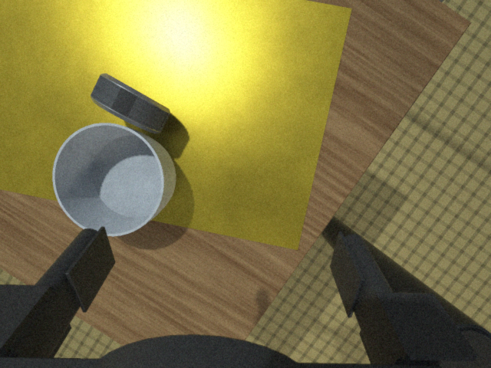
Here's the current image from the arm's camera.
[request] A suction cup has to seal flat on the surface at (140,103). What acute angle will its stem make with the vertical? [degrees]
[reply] 35
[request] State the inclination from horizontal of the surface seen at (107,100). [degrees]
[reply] 6
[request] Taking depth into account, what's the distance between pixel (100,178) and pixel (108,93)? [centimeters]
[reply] 14.1
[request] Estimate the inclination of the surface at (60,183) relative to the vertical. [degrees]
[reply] 2
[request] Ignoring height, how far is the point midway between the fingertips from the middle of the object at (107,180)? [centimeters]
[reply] 15.8
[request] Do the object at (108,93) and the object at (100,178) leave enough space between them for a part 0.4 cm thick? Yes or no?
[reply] yes
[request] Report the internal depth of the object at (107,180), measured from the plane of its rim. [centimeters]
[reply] 6.3
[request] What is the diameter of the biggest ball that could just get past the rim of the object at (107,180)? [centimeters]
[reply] 12.7
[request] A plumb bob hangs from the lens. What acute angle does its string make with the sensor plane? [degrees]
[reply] 84
